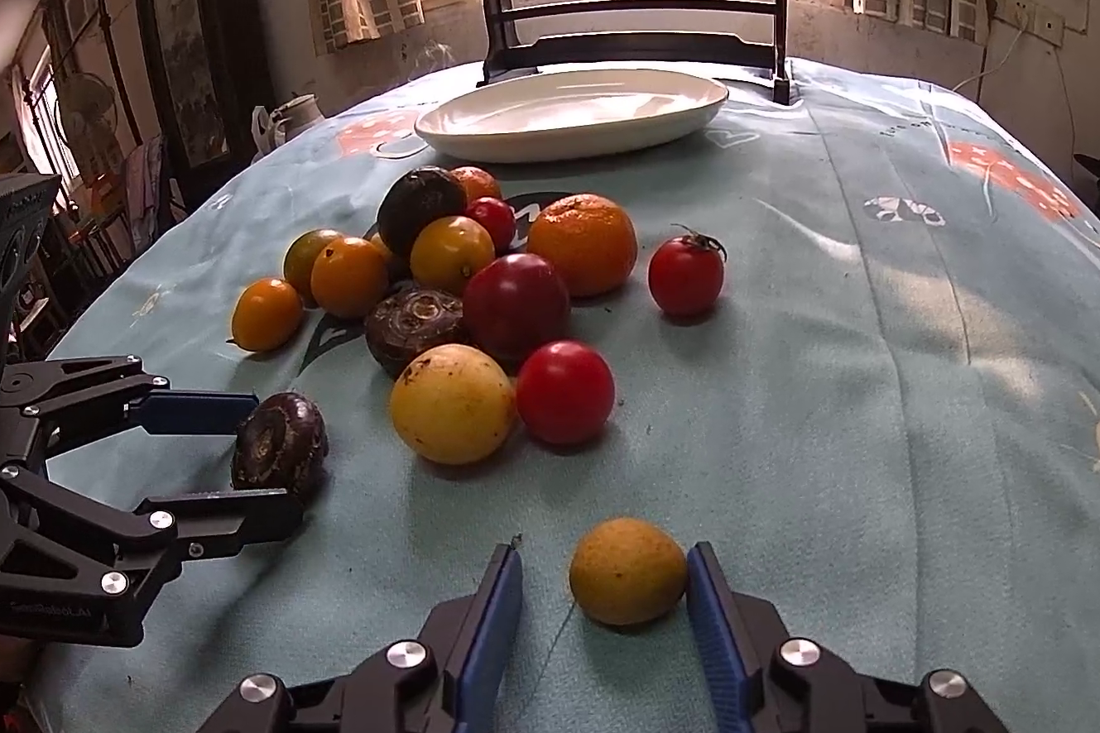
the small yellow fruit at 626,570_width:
2.6 cm
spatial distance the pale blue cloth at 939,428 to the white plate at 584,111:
40.7 cm
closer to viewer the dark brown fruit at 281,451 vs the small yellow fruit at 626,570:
The small yellow fruit
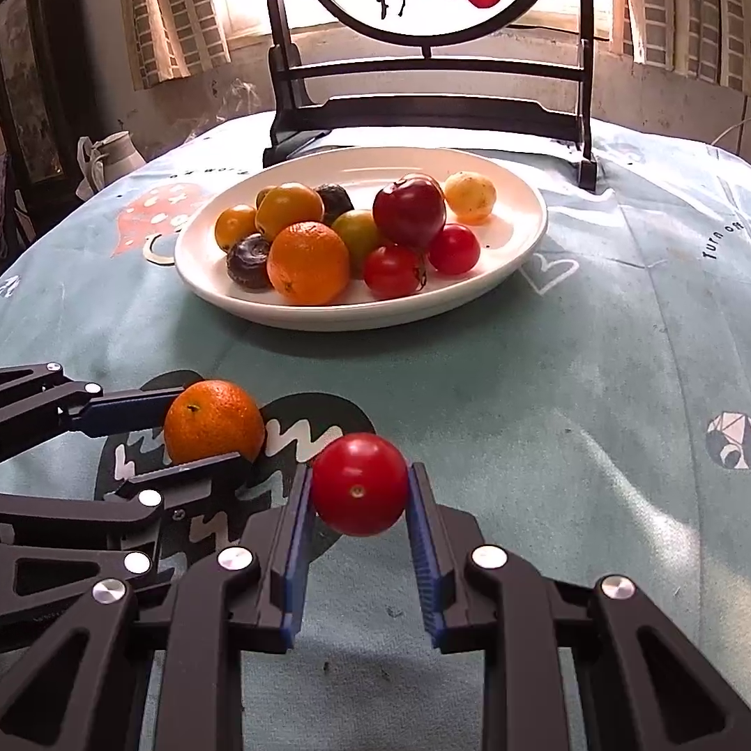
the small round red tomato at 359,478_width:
2.4 cm
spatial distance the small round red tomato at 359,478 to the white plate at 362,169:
33.3 cm
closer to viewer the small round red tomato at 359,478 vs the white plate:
The small round red tomato
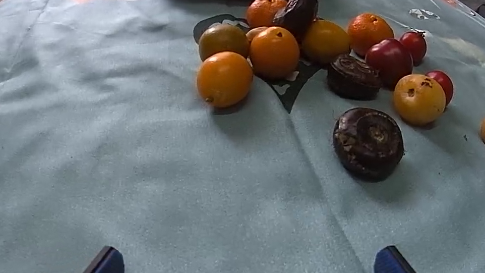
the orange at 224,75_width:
3.6 cm
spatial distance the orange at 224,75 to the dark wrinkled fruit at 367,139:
9.2 cm
